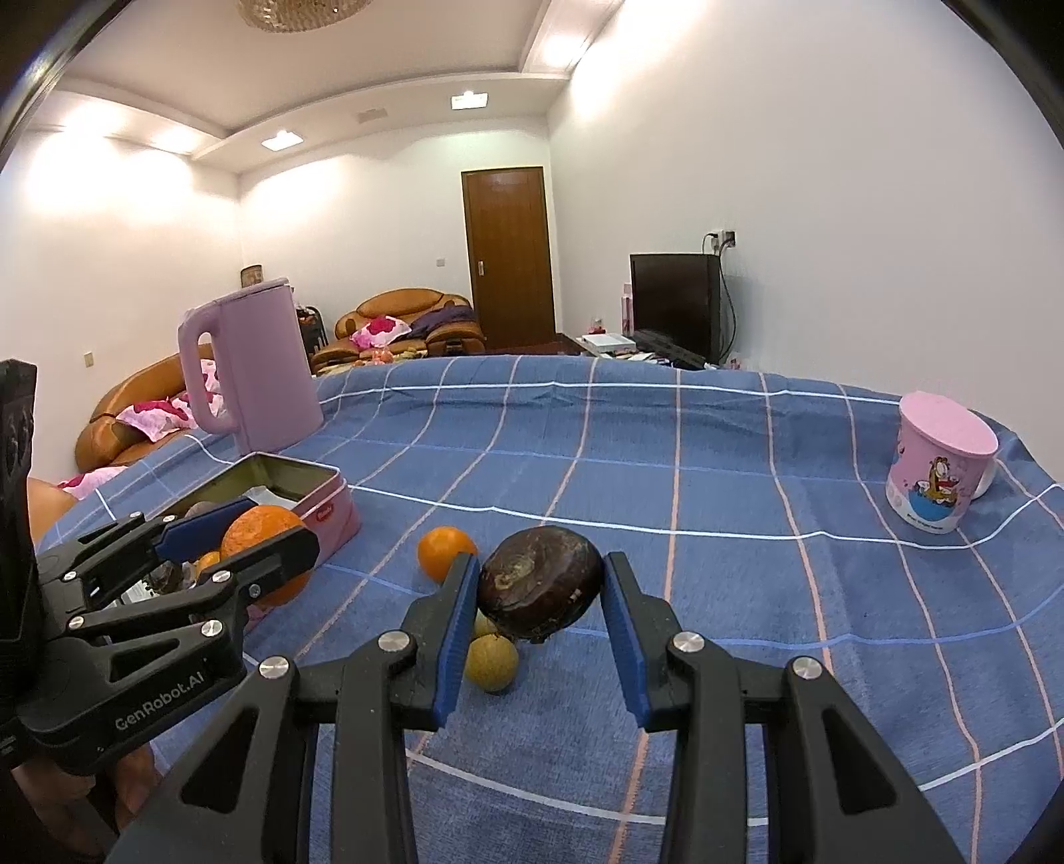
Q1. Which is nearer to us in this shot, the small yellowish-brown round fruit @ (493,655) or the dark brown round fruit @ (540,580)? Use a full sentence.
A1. Between the small yellowish-brown round fruit @ (493,655) and the dark brown round fruit @ (540,580), the one more in the foreground is the dark brown round fruit.

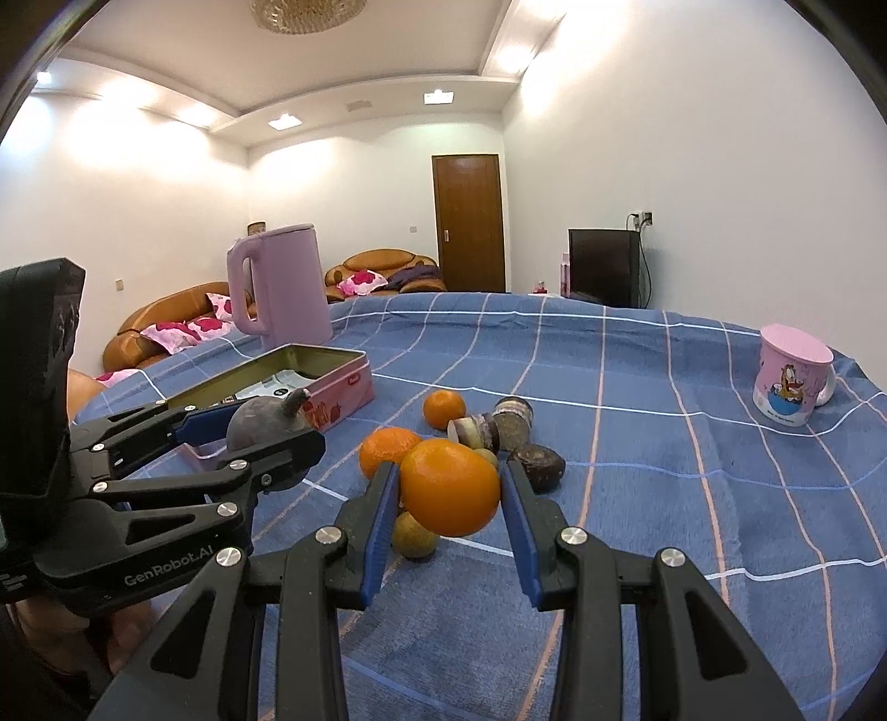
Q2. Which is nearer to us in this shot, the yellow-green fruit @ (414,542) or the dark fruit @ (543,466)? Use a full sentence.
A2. Between the yellow-green fruit @ (414,542) and the dark fruit @ (543,466), the one more in the foreground is the yellow-green fruit.

